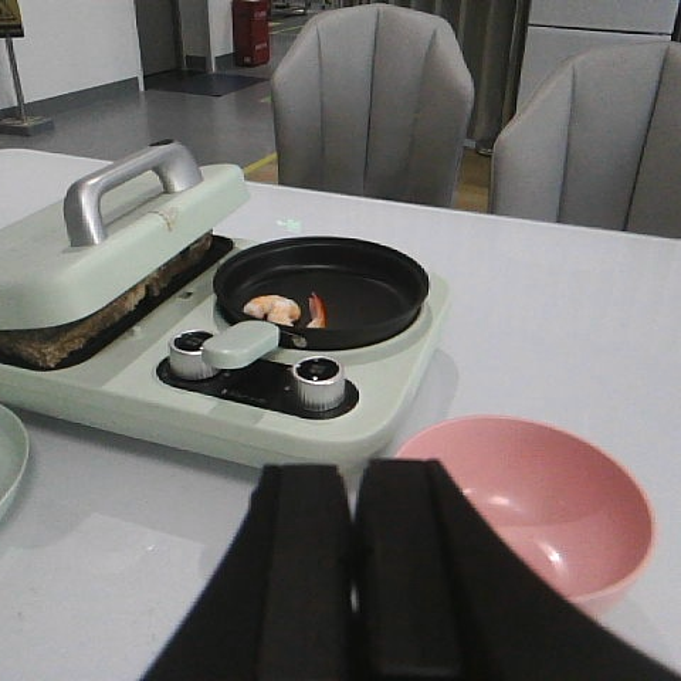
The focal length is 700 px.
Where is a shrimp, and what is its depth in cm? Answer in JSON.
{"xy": [275, 308], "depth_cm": 49.0}
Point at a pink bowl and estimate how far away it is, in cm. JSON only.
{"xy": [565, 507], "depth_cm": 39.7}
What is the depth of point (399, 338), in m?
0.484
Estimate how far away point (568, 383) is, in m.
0.555
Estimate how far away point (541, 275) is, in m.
0.731
